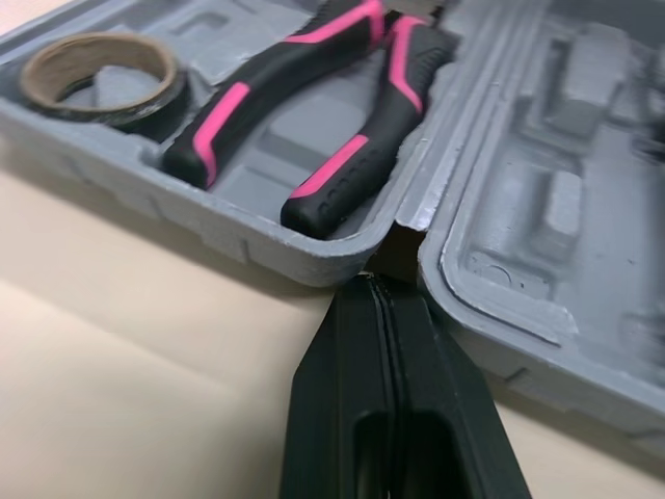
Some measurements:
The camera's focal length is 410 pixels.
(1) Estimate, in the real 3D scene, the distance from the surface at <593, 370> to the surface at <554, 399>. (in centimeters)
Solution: 1.2cm
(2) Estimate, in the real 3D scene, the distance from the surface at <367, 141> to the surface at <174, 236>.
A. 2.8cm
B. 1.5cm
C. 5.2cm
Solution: C
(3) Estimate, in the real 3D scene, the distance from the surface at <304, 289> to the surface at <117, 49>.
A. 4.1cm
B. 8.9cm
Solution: B
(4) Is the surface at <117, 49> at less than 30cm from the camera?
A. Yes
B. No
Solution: A
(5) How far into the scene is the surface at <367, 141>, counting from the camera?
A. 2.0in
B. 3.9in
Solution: B
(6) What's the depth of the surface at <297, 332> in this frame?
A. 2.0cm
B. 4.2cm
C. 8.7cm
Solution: C
